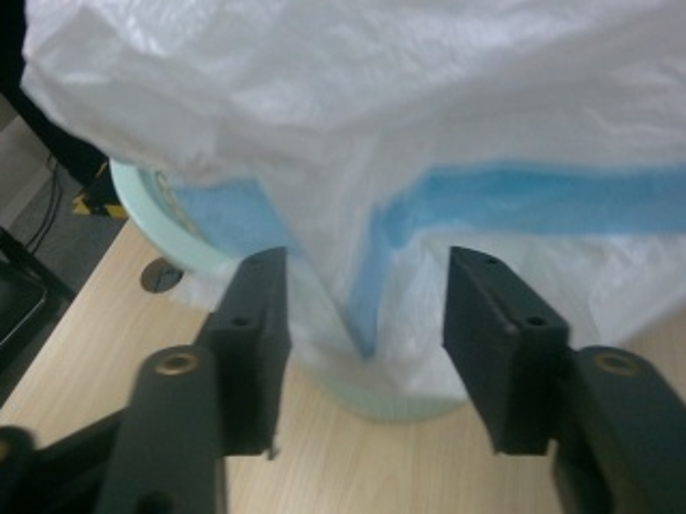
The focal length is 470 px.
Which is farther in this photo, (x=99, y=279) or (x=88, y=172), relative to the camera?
(x=88, y=172)

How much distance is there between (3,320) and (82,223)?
772mm

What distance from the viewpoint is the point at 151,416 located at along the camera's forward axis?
57 mm

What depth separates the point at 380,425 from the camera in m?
0.377

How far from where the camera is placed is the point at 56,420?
1.318 feet

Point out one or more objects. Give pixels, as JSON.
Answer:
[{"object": "bag", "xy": [404, 86]}]

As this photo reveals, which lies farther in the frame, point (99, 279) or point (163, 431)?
point (99, 279)

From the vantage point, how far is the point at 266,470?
364 mm

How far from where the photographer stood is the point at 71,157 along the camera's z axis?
133.0 centimetres

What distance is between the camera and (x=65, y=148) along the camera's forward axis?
1.298m

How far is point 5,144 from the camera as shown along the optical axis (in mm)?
1431

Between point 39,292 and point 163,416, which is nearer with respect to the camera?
point 163,416

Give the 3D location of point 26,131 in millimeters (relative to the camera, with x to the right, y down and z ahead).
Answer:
(-1044, -414, 1479)

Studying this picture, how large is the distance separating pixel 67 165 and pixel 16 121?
0.302 metres

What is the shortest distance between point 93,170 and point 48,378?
1130mm

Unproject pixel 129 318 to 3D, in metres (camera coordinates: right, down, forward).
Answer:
(-0.216, 0.062, 0.461)

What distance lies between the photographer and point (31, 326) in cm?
77.7

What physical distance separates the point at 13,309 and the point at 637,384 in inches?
36.75
